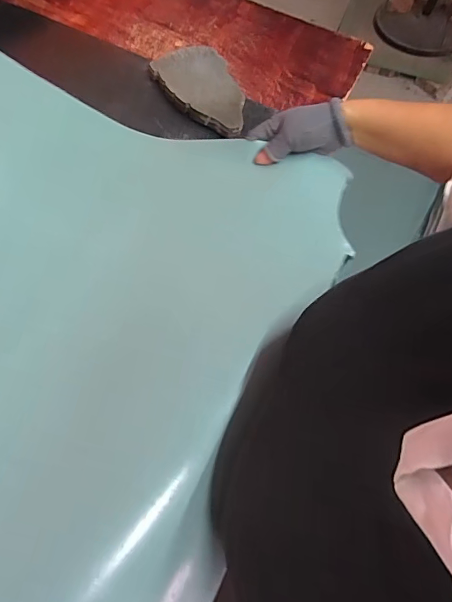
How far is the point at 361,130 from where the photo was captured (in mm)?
463

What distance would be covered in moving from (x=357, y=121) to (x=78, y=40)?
0.509m

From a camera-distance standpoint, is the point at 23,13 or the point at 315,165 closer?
the point at 315,165

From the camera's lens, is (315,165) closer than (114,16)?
Yes

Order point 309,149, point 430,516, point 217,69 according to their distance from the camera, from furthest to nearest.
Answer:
point 217,69, point 309,149, point 430,516

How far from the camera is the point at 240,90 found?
636mm

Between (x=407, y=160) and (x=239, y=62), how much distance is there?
0.376m

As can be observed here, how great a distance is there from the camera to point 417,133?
445 millimetres

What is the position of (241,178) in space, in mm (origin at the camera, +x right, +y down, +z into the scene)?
(16, -155, 506)

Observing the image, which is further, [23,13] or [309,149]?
[23,13]

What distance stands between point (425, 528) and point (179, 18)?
2.646 ft

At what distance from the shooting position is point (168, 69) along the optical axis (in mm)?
609

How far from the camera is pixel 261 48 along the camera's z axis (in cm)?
70.0

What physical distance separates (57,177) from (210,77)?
1.036ft

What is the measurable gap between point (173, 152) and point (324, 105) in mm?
190

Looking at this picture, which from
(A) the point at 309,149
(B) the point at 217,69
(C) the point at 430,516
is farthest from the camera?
(B) the point at 217,69

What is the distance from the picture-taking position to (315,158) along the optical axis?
0.496m

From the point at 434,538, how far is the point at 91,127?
1.689ft

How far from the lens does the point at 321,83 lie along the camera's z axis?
0.687 m

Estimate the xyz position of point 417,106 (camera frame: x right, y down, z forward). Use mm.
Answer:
(193, -204, 434)

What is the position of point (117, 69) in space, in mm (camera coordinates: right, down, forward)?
(-191, -408, 659)

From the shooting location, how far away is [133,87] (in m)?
0.660

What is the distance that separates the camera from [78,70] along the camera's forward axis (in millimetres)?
650
